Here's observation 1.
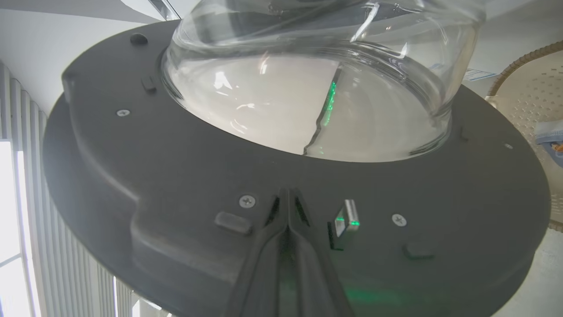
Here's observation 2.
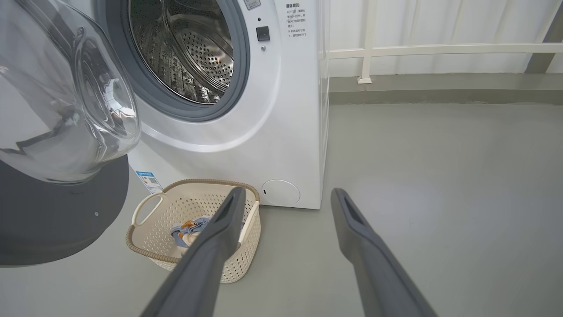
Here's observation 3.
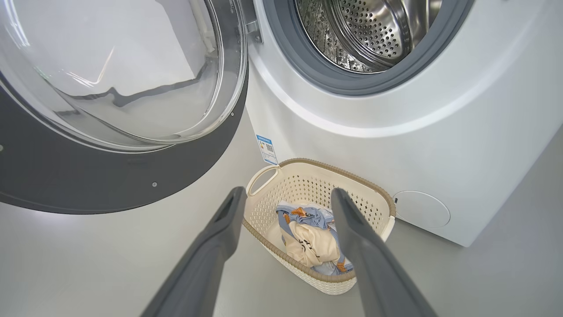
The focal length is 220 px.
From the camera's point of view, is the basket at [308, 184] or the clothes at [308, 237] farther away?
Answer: The basket
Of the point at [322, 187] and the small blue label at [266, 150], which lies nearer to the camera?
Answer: The point at [322, 187]
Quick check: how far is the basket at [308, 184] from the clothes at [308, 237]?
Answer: 6.5 inches
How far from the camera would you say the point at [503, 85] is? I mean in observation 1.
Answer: 12.8 inches
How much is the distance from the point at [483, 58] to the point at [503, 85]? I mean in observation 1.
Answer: 5.2 inches
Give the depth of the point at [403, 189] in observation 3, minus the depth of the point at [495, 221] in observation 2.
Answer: -3.6 inches
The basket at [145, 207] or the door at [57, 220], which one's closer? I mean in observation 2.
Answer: The door
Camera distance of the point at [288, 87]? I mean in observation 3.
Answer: 18.6 inches
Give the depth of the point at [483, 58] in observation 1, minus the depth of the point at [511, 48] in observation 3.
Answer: 7.7 inches
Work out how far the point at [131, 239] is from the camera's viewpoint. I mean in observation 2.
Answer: 18.0 inches
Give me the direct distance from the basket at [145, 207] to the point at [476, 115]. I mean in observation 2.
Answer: 47.9 inches
